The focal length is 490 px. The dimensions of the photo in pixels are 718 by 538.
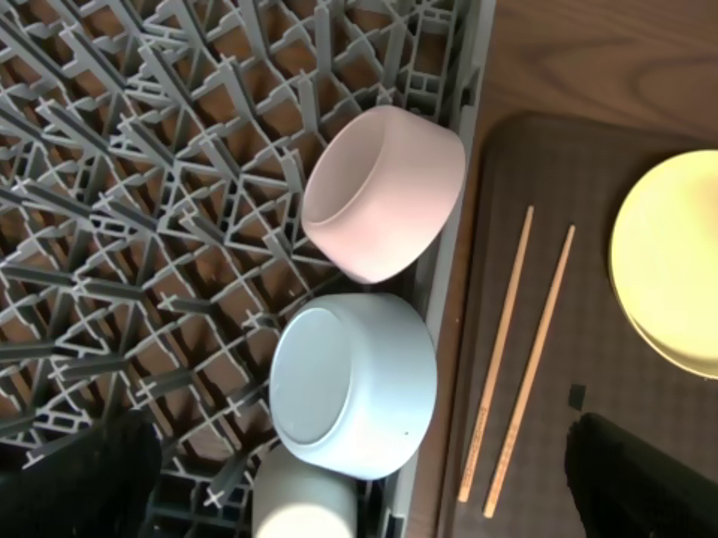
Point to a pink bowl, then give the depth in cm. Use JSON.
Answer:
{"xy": [383, 195], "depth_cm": 27.2}

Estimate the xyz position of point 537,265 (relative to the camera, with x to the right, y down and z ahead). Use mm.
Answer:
(144, -3, 393)

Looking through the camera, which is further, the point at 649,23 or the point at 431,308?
the point at 649,23

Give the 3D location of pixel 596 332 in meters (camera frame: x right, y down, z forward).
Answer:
(0.190, 0.051, 0.389)

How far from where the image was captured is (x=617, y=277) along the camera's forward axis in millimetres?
389

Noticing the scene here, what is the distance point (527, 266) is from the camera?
1.287 feet

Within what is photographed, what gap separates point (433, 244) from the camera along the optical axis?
0.308 m

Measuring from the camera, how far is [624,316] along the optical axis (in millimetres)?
391

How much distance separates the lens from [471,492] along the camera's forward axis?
14.51 inches

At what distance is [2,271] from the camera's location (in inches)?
14.39

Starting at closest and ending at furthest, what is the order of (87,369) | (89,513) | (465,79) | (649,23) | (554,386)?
(89,513) → (465,79) → (87,369) → (554,386) → (649,23)

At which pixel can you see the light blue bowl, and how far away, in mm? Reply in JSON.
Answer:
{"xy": [352, 384], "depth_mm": 260}

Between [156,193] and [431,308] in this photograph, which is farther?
[156,193]

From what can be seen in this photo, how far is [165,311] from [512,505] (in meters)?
0.305

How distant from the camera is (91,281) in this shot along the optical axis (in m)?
0.367

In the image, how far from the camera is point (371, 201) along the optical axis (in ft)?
0.897

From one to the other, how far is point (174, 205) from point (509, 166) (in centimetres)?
27.2

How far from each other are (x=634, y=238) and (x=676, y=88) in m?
0.144

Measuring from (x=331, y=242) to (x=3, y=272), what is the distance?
0.870ft
